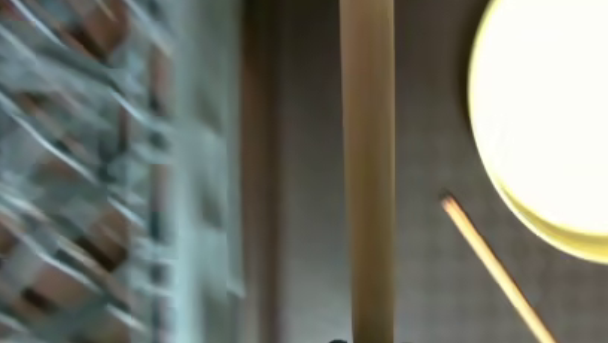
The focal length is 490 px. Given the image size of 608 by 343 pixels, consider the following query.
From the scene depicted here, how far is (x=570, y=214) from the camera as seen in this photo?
0.867ft

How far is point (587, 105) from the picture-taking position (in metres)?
0.27

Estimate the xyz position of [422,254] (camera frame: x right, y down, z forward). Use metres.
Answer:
(0.066, 0.046, 0.263)

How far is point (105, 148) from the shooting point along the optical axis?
9.94 inches

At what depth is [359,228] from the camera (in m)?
0.08

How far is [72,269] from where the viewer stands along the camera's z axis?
256mm

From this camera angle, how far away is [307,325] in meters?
0.26

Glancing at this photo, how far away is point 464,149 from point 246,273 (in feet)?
0.45

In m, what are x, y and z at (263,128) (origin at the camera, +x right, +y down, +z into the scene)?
(-0.020, -0.022, 0.262)

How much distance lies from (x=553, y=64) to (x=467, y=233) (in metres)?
0.11

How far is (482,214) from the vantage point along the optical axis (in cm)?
26.4

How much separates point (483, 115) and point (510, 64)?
0.117ft

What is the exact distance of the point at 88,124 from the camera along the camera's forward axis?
252 millimetres

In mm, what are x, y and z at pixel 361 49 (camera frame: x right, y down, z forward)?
(8, -17, 66)

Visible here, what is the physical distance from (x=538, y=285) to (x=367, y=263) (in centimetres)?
23.1

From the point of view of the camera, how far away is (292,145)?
0.868ft

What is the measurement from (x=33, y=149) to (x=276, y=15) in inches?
5.36

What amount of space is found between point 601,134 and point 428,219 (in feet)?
0.38
